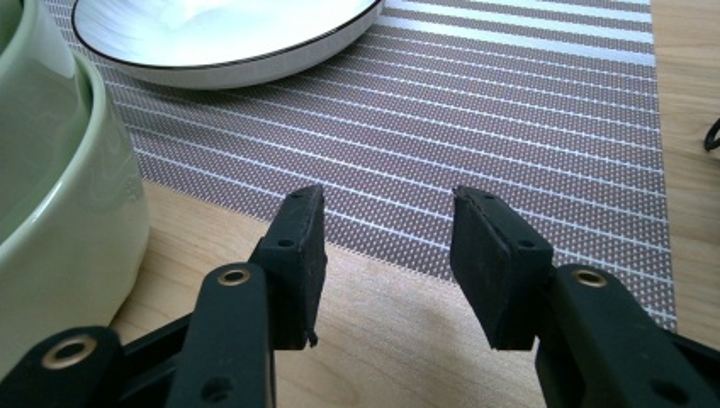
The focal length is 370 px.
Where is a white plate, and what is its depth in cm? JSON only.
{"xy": [201, 45], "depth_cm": 21.6}
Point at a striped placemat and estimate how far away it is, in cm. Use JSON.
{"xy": [488, 96], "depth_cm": 18.2}
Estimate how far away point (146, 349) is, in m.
0.06
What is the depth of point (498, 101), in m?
0.18
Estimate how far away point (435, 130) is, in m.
0.17
